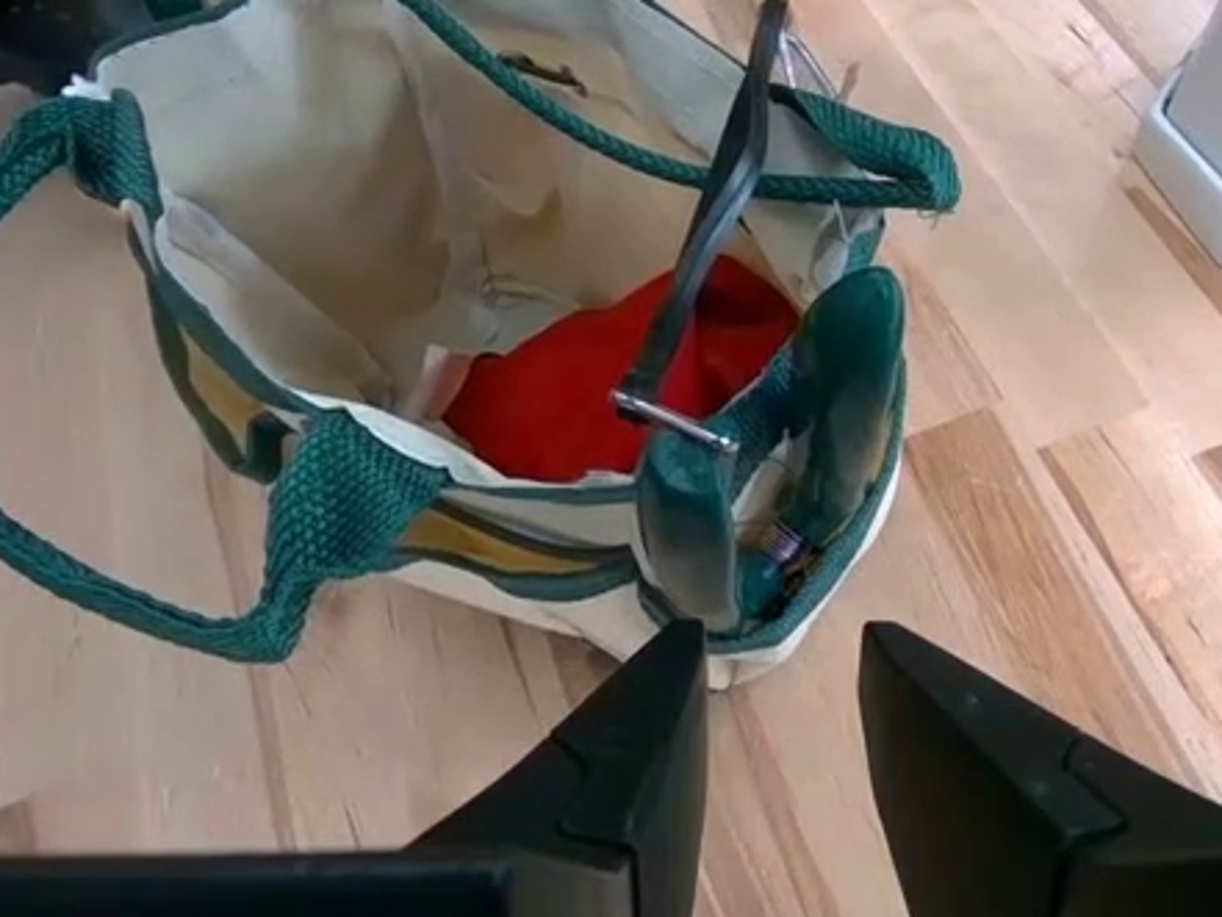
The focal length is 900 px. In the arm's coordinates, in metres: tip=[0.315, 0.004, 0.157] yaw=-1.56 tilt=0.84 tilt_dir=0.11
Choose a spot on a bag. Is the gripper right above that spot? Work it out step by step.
Bag: at (403, 170)
Where the gripper would land: (815, 834)
Offset right in the picture ≈ -0.105 m
Offset up in the picture ≈ 0.162 m
Picture right, in the arm's axes = (cos(yaw), sin(yaw)) = (cos(-1.56), sin(-1.56)) = (0.011, -1.000)
Picture up, in the arm's axes = (-sin(yaw), cos(yaw)) = (1.000, 0.011)
Move = offset right × picture right + offset up × picture up = -0.105 × (0.011, -1.000) + 0.162 × (1.000, 0.011) = (0.161, 0.107) m
Target = tip + move = (0.315, 0.004) + (0.161, 0.107) = (0.476, 0.111) m
Distance to move = √(0.161² + 0.107²) = 0.193 m
Lined up (within 0.02 m)? 0.193 ≥ 0.02, so no
